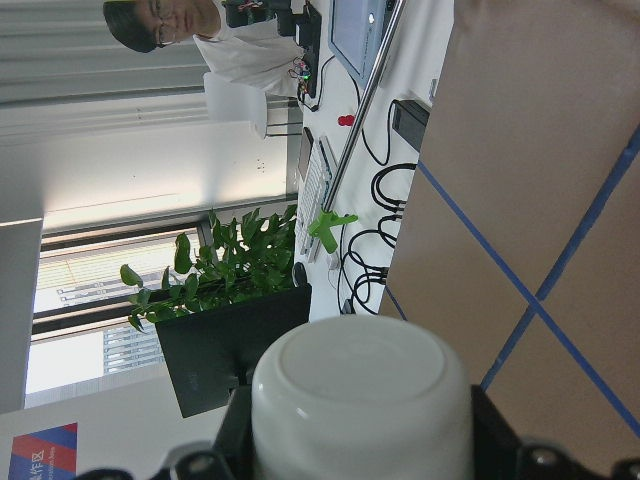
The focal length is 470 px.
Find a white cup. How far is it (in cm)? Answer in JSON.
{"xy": [361, 395], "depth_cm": 10.9}
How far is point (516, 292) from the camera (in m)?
0.460
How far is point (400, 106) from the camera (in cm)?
71.3
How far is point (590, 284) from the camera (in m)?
0.374
